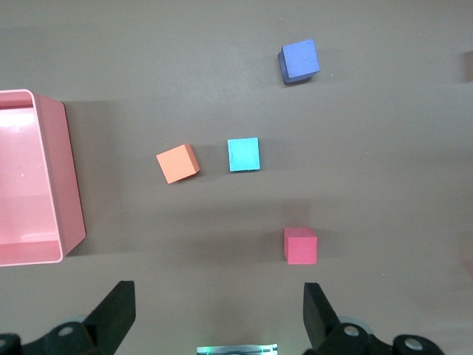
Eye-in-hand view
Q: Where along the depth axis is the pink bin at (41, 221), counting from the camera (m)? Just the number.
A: 0.634
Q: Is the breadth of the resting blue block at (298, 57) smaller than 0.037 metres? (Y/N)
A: N
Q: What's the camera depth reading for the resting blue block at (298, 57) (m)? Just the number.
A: 0.525
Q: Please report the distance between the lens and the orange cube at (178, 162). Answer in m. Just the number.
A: 0.554
